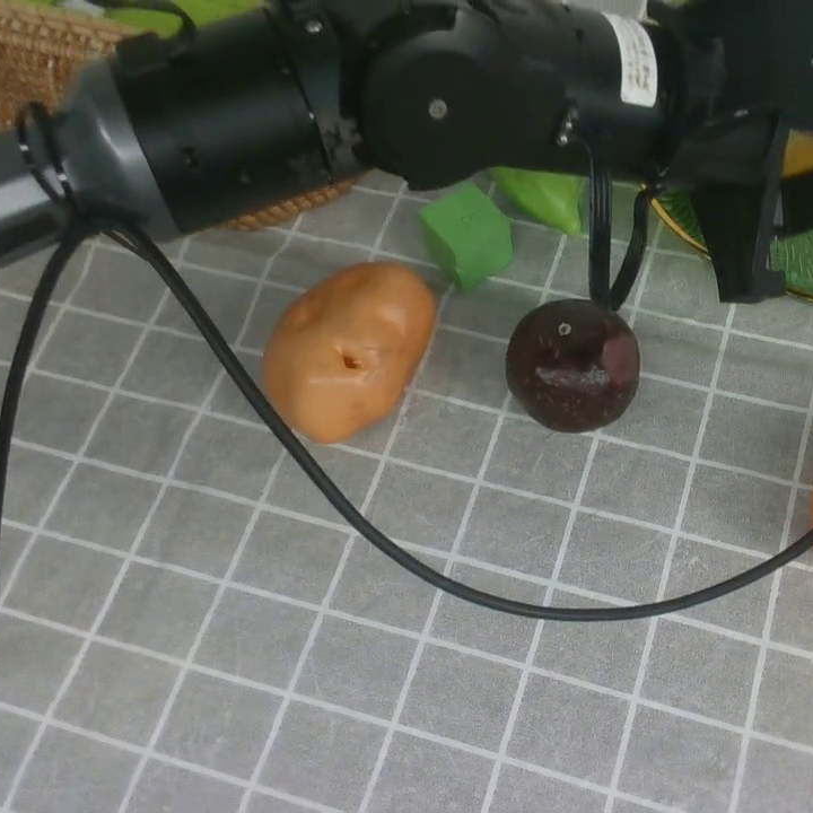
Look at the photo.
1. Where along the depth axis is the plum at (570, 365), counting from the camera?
Approximately 460 millimetres
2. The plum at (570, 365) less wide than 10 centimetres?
Yes
